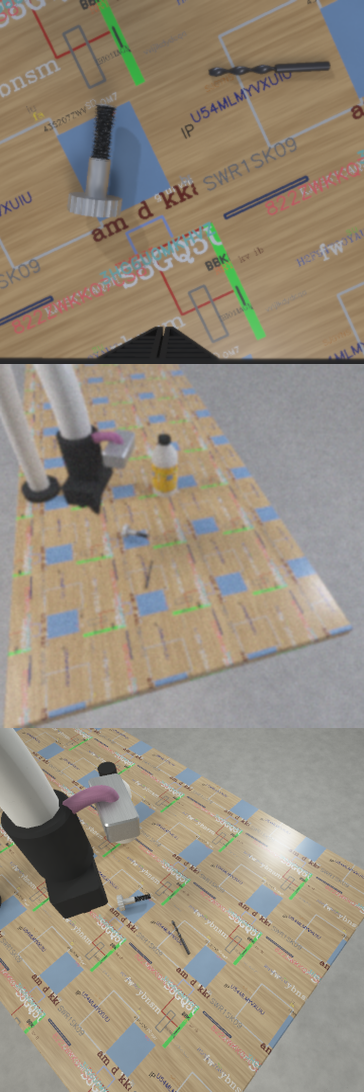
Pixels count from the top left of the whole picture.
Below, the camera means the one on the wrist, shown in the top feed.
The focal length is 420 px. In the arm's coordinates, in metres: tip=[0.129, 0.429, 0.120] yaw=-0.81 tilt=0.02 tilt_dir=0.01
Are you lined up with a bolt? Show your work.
Bolt: at (98, 172)
Going straight down, the gripper lands at: (171, 259)
Gap right in the picture: about -0.038 m
Gap up in the picture: about 0.053 m
Picture right, in the arm's axes = (cos(yaw), sin(yaw)) = (cos(-0.81), sin(-0.81)) = (0.689, -0.724)
Picture up, in the arm's axes = (-sin(yaw), cos(yaw)) = (0.724, 0.689)
Move = gap right * picture right + gap up * picture up = -0.038 * (0.689, -0.724) + 0.053 * (0.724, 0.689) = (0.012, 0.064) m
New position = tip + move = (0.129, 0.429) + (0.012, 0.064) = (0.141, 0.493) m
Length of the move = sqrt(0.012^2 + 0.064^2) = 0.065 m
Lined up (within 0.02 m)? 0.065 >= 0.02, so no
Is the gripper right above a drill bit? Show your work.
Drill bit: at (276, 69)
Going straight down, the gripper lands at: (171, 259)
Gap right in the picture: about 0.059 m
Gap up in the picture: about 0.108 m
Picture right, in the arm's axes = (cos(yaw), sin(yaw)) = (cos(-0.81), sin(-0.81)) = (0.689, -0.724)
Picture up, in the arm's axes = (-sin(yaw), cos(yaw)) = (0.724, 0.689)
Move = gap right * picture right + gap up * picture up = 0.059 * (0.689, -0.724) + 0.108 * (0.724, 0.689) = (0.119, 0.032) m
New position = tip + move = (0.129, 0.429) + (0.119, 0.032) = (0.248, 0.461) m
Length of the move = sqrt(0.119^2 + 0.032^2) = 0.123 m
Lined up (within 0.02 m)? 0.123 >= 0.02, so no
